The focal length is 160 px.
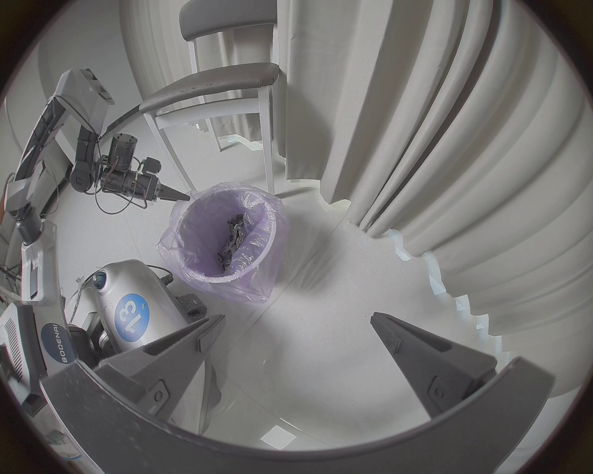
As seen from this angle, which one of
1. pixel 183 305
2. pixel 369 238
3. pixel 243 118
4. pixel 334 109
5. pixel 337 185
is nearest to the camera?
pixel 183 305

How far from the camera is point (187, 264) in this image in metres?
0.27

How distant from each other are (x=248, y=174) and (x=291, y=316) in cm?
62.7

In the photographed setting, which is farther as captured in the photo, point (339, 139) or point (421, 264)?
point (421, 264)

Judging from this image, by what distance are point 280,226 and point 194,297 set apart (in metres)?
0.32

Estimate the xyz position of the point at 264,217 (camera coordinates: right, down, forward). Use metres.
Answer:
(-0.071, -0.045, 0.352)

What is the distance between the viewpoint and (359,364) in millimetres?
392

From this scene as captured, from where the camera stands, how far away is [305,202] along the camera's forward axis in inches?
25.55

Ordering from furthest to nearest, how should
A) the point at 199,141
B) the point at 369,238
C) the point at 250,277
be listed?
the point at 199,141, the point at 369,238, the point at 250,277

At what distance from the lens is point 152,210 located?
603mm

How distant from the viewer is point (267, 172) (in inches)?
20.43

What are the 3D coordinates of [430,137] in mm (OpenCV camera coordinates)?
(269, -199, 226)

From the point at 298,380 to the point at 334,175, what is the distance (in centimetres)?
64.4

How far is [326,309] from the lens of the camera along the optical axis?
473 millimetres

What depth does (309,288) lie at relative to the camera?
0.50 m

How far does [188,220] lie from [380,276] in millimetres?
622

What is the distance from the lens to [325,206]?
64.7 cm

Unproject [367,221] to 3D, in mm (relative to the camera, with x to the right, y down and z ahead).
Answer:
(242, -53, 516)

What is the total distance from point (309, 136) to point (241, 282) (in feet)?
1.64

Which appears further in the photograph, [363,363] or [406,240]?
[406,240]

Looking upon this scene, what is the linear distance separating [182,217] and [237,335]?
1.206 feet

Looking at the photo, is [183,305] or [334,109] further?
[334,109]

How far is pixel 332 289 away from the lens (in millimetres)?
502
